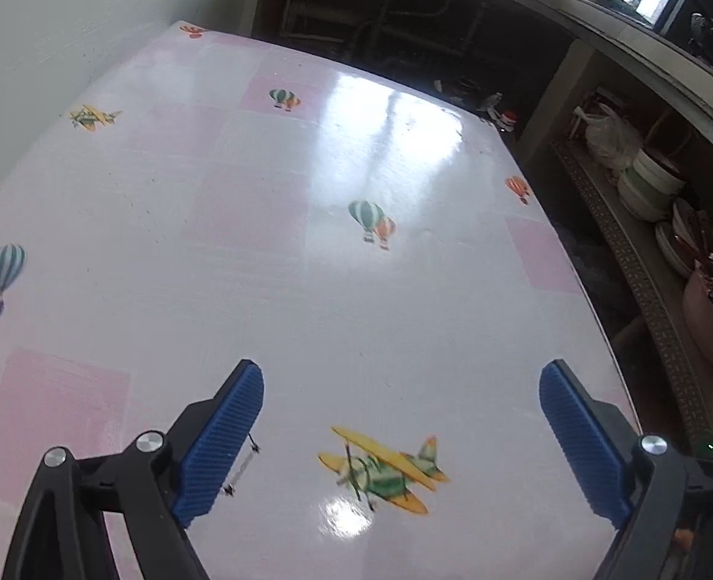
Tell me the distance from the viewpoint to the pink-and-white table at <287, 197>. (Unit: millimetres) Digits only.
305

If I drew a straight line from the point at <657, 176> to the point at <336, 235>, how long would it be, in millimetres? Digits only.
850

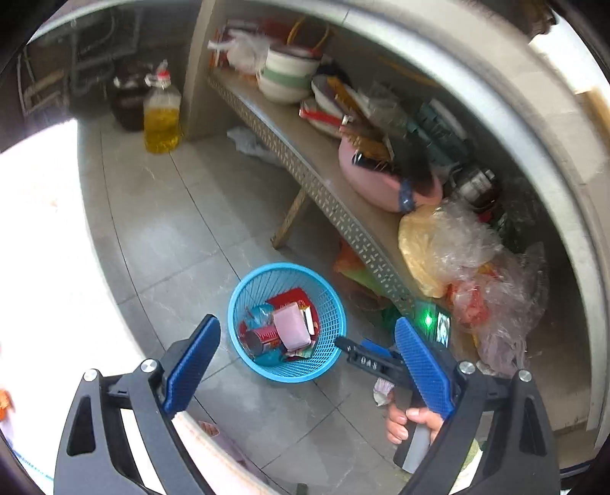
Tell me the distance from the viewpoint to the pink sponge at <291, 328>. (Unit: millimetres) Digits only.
547

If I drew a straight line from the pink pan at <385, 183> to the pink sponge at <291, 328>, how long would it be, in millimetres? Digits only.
388

